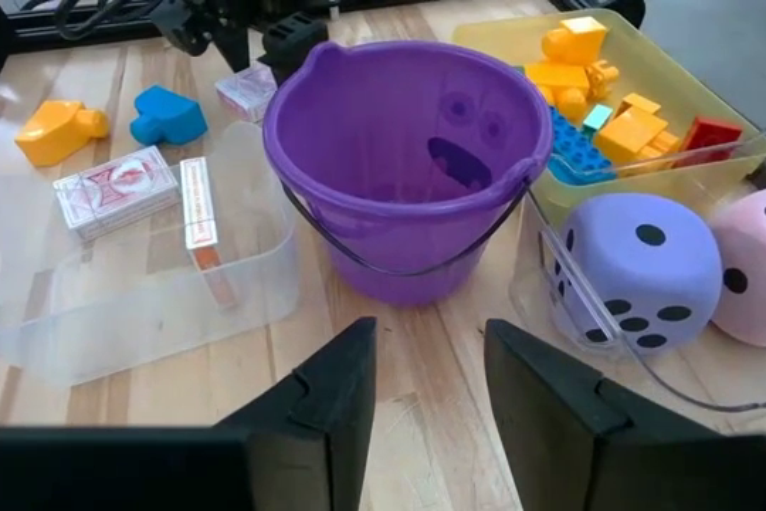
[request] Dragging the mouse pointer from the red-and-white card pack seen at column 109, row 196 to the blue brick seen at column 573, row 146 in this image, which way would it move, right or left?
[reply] right
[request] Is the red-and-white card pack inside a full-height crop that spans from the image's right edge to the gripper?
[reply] no
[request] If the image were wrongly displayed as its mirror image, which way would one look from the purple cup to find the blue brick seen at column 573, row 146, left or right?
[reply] left
